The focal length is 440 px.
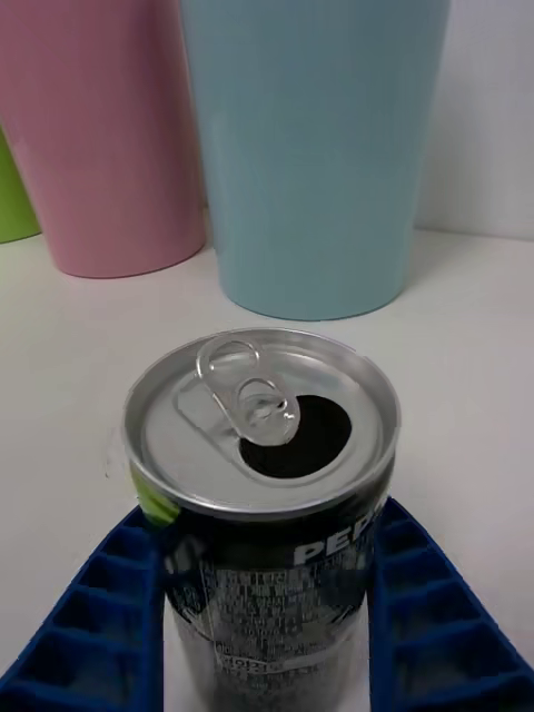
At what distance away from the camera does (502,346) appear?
0.877ft

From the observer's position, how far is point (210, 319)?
1.023 ft

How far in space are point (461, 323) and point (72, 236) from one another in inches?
12.06

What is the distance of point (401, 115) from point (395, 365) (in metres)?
0.140

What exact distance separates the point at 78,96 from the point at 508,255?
360mm

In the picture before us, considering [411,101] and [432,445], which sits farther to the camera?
[411,101]

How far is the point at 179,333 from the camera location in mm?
300

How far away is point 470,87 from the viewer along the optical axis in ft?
1.167

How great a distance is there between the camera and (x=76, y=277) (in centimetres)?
38.4

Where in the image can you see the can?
[260,488]

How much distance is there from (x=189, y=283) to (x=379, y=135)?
0.185 meters

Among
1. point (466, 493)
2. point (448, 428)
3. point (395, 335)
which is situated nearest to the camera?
point (466, 493)

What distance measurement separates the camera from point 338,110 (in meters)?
0.228

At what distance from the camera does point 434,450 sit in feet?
0.669

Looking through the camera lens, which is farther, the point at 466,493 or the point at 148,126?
the point at 148,126

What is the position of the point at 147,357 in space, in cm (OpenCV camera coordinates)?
(-7.3, -0.1, 27.8)

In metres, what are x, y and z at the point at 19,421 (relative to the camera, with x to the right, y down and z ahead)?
(-0.132, 0.033, 0.235)

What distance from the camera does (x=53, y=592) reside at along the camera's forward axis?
0.520 feet
